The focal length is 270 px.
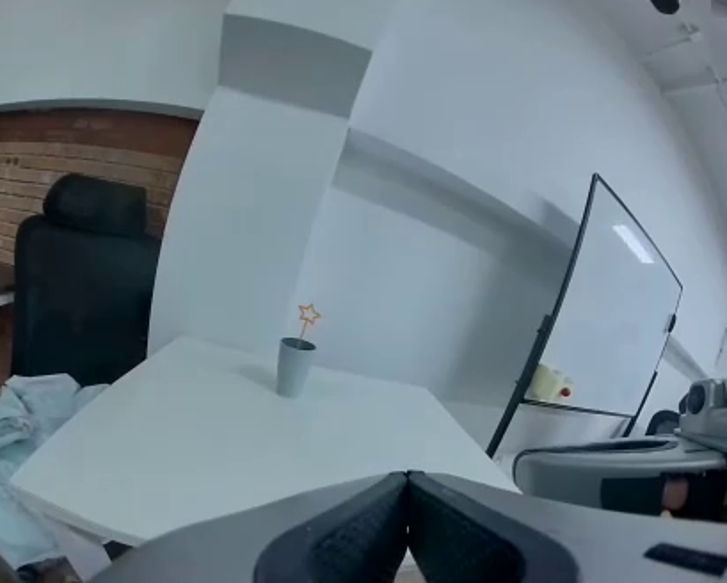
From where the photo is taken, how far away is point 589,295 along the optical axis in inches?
31.50

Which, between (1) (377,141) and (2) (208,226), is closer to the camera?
(2) (208,226)

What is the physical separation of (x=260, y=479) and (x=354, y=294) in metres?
0.72

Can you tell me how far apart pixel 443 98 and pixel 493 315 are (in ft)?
2.81

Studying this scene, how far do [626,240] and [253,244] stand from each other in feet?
4.51

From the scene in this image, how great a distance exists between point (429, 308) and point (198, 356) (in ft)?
2.60

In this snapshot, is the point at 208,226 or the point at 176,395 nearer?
the point at 176,395

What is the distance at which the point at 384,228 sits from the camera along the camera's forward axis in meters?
0.97

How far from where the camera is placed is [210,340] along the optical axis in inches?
28.82

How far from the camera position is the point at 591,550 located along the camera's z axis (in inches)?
1.12

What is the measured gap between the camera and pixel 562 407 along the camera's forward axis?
0.83 meters

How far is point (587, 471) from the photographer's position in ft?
0.25

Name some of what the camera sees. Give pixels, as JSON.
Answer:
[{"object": "star stick", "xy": [306, 315]}]

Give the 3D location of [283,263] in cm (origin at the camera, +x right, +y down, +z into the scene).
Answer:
(-22.1, -7.9, 75.0)

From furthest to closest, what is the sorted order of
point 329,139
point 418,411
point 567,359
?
point 567,359 → point 329,139 → point 418,411

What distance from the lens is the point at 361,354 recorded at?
3.274 ft

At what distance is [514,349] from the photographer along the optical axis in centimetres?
112.1

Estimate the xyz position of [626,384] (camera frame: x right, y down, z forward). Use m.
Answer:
(1.359, 0.426, 0.944)
